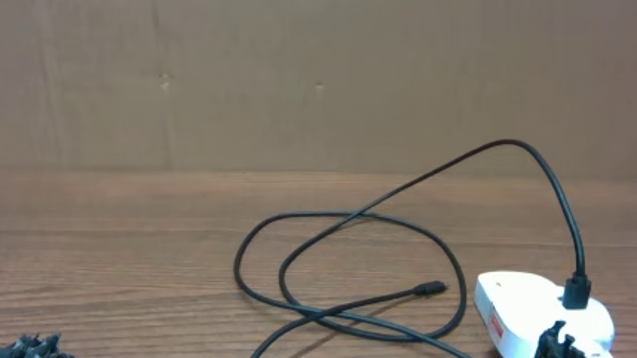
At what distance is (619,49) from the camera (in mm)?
586

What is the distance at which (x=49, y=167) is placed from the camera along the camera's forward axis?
634 mm

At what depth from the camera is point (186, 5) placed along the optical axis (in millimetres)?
558

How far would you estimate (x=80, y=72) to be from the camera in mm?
586

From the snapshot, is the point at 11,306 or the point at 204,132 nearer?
the point at 11,306

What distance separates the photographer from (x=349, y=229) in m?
0.507

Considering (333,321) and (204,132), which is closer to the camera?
(333,321)

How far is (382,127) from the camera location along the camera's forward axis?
0.619 meters

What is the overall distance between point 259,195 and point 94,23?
0.933 ft

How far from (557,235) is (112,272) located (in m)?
0.441

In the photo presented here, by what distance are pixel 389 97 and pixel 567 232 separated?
25.1cm

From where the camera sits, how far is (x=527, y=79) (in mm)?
598

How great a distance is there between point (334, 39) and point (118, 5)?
0.258 metres

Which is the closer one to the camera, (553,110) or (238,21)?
(238,21)

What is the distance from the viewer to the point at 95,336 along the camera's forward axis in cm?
35.0

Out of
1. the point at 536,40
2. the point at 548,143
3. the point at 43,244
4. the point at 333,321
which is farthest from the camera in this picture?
the point at 548,143

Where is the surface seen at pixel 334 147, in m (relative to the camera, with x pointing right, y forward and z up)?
(0.020, 0.629, 0.040)

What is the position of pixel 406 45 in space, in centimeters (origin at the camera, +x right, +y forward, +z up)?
(10.3, 58.0, 15.8)

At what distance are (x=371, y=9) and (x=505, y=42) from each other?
0.164m

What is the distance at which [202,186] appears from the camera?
0.589 metres

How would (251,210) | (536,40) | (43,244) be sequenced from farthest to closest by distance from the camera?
(536,40), (251,210), (43,244)

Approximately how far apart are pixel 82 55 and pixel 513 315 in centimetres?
54.7

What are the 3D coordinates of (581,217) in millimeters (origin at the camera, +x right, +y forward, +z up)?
(291, 546, -43)
